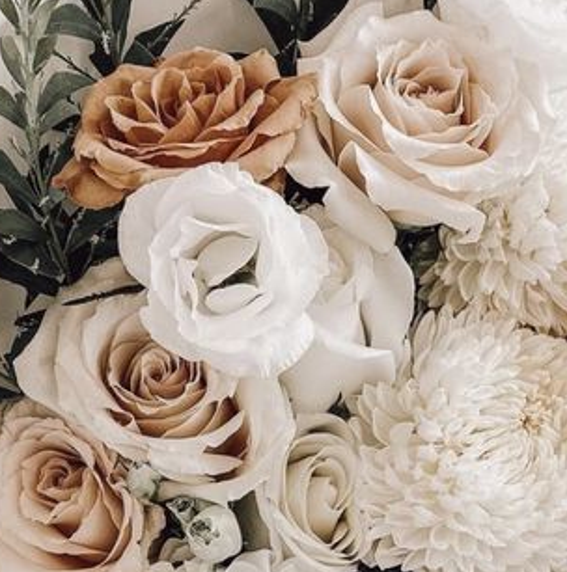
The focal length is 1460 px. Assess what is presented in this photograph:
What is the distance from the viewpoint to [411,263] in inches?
22.3

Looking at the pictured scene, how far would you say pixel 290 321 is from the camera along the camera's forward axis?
45cm

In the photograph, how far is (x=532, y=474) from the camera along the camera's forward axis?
0.50 metres

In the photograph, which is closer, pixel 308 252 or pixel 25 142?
pixel 308 252

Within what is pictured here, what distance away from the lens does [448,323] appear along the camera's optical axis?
523 mm

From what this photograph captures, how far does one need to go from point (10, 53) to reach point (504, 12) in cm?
17

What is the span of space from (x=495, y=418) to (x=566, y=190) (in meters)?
0.09

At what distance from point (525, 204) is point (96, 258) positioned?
0.17 meters

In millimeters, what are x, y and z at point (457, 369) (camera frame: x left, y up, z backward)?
(-60, -29, -501)

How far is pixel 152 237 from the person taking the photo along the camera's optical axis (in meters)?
0.47

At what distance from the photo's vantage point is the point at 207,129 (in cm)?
49

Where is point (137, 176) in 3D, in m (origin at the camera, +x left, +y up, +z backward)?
(0.05, 0.04, -0.49)

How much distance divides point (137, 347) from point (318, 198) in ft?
0.29

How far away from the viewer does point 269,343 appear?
0.45 meters

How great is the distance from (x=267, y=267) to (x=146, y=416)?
0.09 m

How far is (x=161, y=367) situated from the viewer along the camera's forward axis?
50cm

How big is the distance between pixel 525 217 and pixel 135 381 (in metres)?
0.15

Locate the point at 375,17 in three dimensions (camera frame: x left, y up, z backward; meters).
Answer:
(-0.03, 0.09, -0.51)

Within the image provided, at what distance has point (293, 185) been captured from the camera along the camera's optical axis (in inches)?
21.2

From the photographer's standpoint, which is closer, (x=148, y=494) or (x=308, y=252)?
(x=308, y=252)
